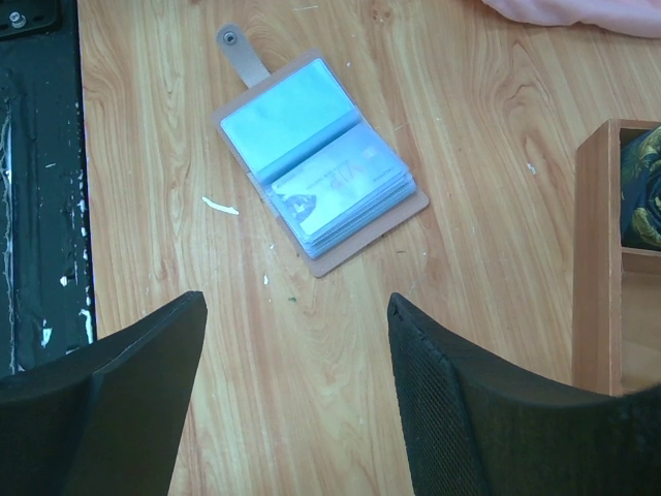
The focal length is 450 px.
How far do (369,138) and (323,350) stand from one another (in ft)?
0.530

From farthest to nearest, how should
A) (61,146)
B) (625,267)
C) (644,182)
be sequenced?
1. (61,146)
2. (625,267)
3. (644,182)

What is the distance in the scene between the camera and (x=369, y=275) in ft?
1.085

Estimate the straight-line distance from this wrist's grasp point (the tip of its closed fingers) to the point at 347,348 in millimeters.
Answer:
180

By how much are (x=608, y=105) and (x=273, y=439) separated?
0.355 meters

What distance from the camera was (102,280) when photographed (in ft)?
1.122

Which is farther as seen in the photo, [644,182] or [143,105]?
[143,105]

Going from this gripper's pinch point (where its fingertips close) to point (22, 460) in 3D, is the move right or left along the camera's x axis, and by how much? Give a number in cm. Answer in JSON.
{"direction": "left", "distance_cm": 2.8}

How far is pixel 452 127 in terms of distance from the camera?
1.163ft

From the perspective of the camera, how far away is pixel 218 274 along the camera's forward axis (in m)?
0.338

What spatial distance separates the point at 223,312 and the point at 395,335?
0.724ft

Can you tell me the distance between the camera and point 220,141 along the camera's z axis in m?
0.365

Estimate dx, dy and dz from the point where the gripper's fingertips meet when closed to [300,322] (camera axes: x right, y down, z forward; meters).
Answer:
(-0.009, 0.036, 0.177)

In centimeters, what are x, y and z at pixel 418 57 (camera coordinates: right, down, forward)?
(7.3, -15.8, 37.1)

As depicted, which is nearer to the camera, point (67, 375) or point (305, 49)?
point (67, 375)

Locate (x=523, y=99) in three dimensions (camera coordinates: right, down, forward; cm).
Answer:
(15.2, -11.7, 35.6)

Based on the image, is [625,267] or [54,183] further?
[54,183]

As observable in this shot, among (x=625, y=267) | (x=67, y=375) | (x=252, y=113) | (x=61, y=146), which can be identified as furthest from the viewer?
(x=61, y=146)

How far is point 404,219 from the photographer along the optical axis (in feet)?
1.097

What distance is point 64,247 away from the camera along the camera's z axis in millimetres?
351

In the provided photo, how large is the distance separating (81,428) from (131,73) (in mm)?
391

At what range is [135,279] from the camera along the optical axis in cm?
34.1

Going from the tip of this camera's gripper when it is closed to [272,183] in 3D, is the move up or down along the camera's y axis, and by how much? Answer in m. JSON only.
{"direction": "up", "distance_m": 0.068}

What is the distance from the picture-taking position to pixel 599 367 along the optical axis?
0.892ft

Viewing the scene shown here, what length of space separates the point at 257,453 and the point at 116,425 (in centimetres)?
24.8

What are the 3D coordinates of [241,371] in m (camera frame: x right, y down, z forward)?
(-0.065, 0.089, 0.320)

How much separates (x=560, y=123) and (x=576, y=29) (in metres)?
0.086
